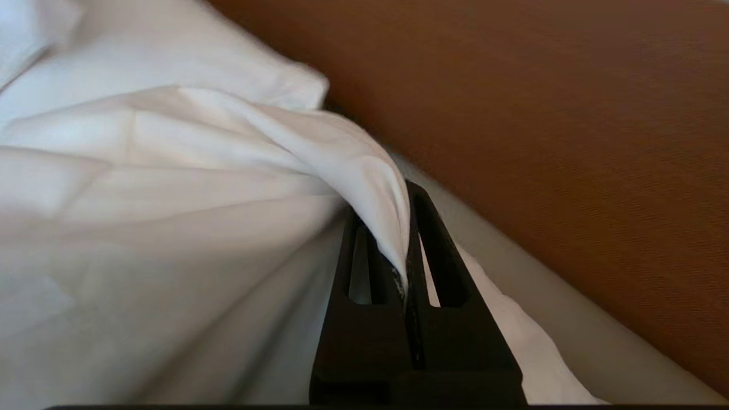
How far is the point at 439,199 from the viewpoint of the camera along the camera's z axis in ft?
1.93

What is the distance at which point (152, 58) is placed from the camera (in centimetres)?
45.5

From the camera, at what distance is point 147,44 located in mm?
464

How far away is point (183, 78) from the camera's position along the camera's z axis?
44.7cm

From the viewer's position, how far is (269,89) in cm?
47.2

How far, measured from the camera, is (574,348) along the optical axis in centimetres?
45.3

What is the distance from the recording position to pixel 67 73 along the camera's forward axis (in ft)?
1.38

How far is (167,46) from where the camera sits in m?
0.47
